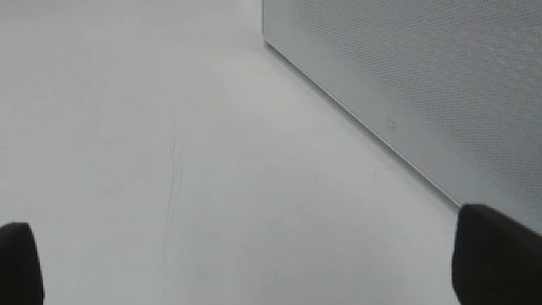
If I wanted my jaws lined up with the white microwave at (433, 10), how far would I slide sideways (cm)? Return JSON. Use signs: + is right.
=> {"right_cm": 12.0}
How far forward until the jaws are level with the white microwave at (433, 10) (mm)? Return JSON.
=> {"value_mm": 232}
